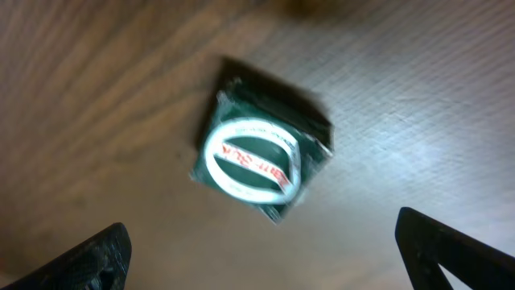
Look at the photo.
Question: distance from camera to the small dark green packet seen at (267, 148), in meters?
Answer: 0.133 m

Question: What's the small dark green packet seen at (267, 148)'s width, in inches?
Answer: 2.3 in

